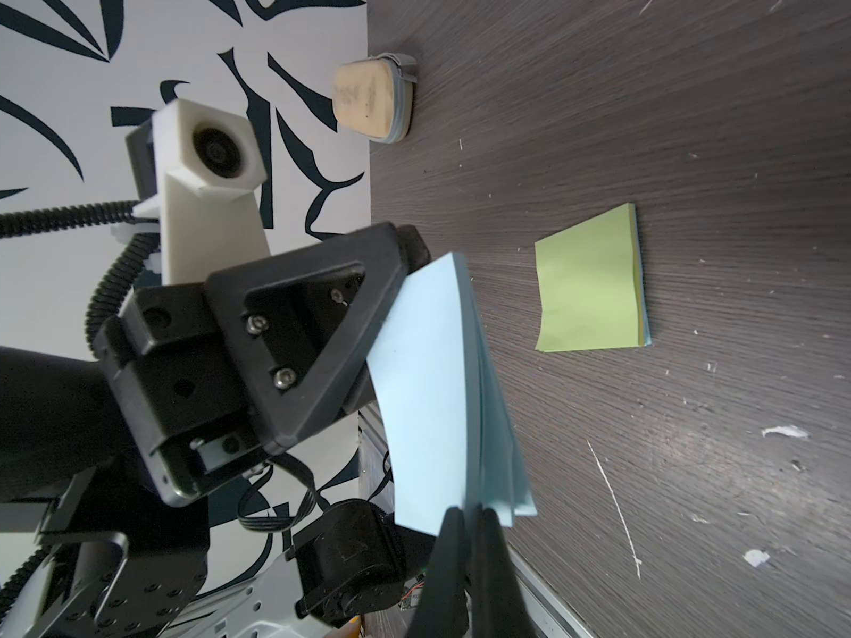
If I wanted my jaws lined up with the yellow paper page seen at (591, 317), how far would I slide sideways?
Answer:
0.070 meters right
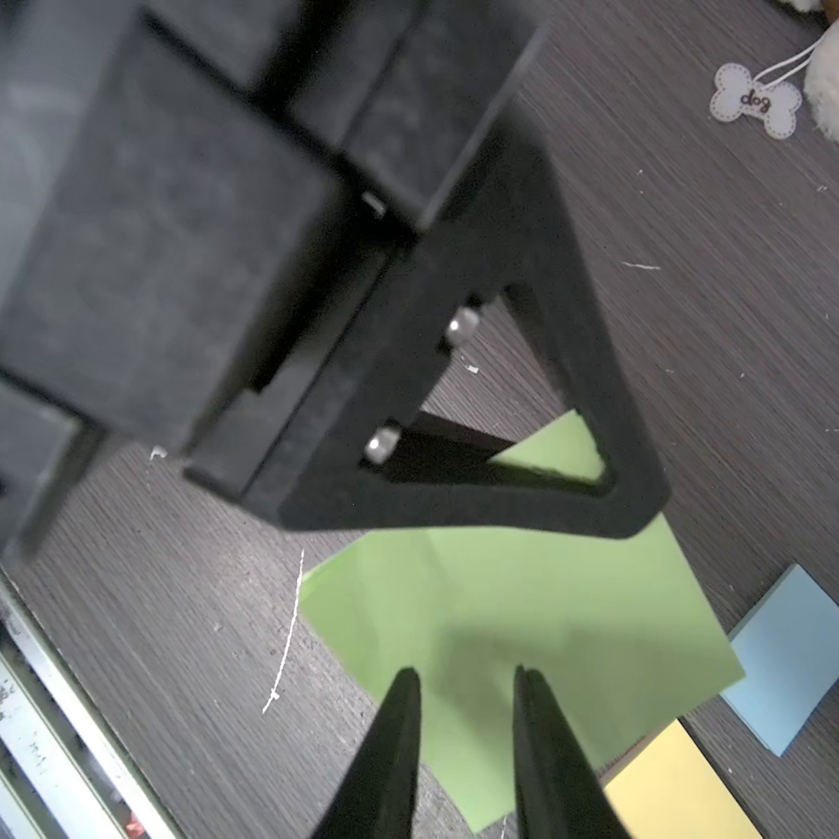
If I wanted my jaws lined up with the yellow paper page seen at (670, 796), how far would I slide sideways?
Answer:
0.096 meters right
